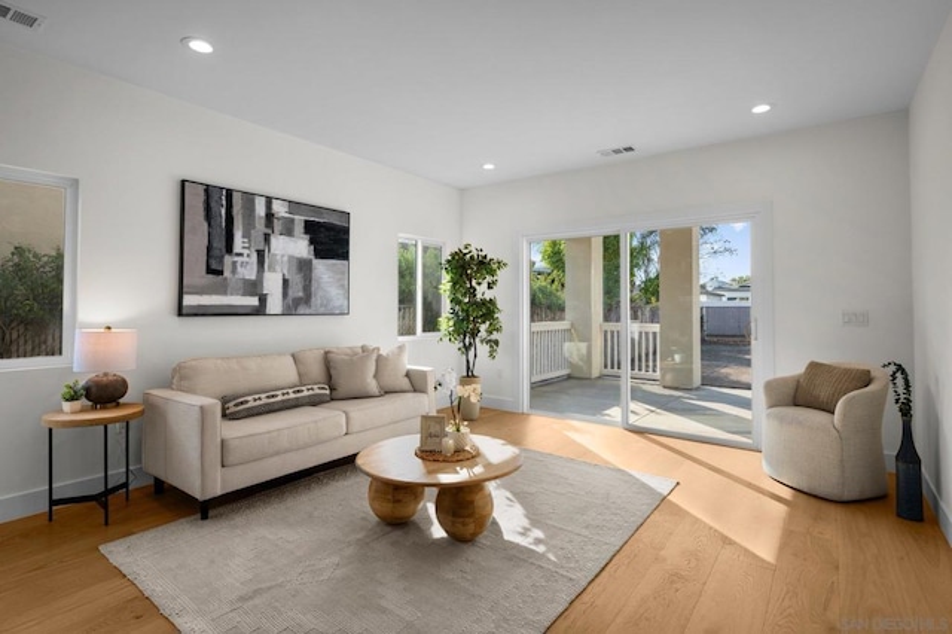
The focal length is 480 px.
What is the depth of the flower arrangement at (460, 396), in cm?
284.0
